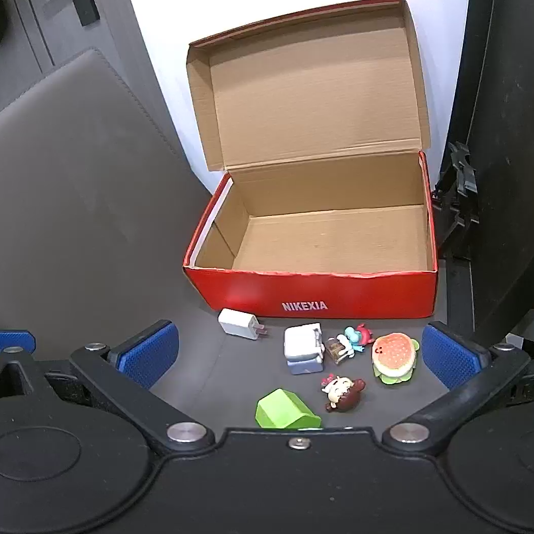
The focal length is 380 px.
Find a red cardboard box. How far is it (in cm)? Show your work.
Pixel: (312, 104)
Edge pixels: (210, 169), (424, 155)
Size in the image = sqrt((424 - 210)^2 + (169 - 155)^2) = 214 px
Physical size: about 32.8 cm
Distance from the camera = focal length * physical size / size in the image = 380 * 32.8 / 214 = 58.2 cm
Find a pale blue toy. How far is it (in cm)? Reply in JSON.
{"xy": [351, 333], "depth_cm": 44.6}
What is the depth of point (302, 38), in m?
0.51
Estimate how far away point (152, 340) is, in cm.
10.6
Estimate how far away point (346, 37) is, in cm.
49.1
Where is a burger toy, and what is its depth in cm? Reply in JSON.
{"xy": [394, 352], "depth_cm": 40.4}
